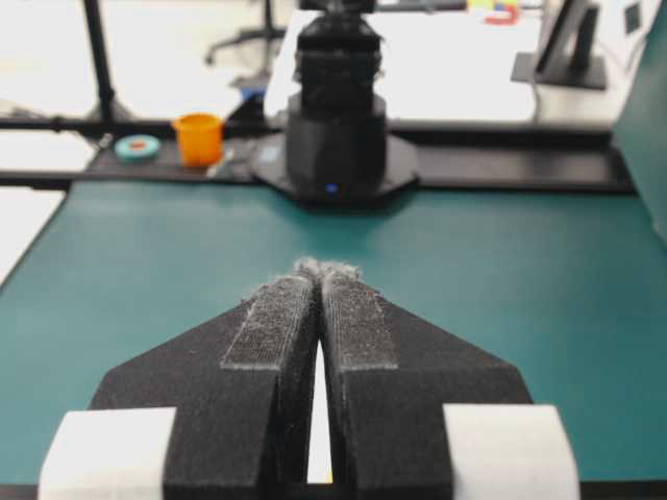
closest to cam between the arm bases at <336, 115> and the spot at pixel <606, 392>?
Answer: The spot at pixel <606, 392> is in front.
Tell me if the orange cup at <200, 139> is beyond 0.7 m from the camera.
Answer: Yes.
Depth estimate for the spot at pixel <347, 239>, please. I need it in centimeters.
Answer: 72.8 cm, roughly.
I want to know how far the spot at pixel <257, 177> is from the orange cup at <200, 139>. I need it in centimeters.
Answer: I'd say 10.4 cm.
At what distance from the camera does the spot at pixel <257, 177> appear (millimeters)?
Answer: 814 mm from the camera.
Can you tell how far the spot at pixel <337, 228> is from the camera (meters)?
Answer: Maybe 0.745 m.
